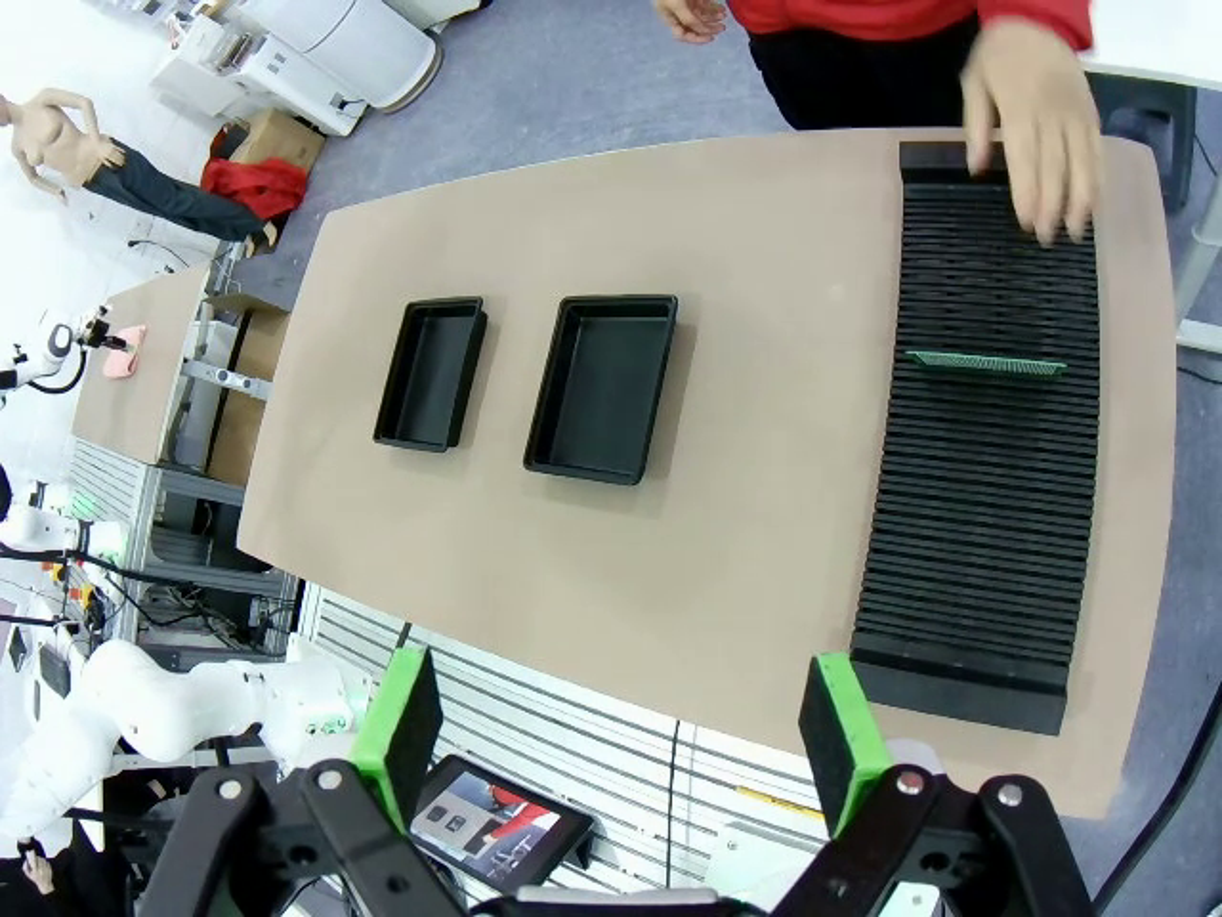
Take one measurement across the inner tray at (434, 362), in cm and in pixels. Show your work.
Physical span ≈ 18.9 cm
Edges: (414, 447), (449, 298)
Span in the image = √((449 - 414)² + (447 - 298)²) = 153 px
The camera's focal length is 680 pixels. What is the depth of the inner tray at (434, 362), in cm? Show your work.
Depth = focal length · physical span / span in the image = 680 · 18.9 / 153 = 84.0 cm
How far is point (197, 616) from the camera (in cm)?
218.4
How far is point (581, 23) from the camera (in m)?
2.107
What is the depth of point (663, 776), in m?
0.722
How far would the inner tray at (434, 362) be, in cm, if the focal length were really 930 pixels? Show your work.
Depth = focal length · physical span / span in the image = 930 · 18.9 / 153 = 114.9 cm
